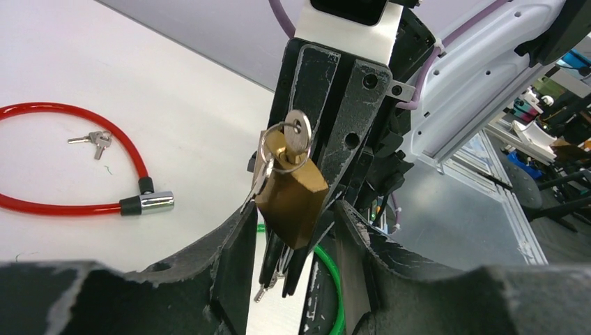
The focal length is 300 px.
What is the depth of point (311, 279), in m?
0.420
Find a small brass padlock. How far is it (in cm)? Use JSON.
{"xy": [290, 199], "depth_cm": 11.8}
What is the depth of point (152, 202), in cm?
37.2
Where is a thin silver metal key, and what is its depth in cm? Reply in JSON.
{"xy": [265, 170], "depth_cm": 11.7}
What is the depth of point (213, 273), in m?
0.069
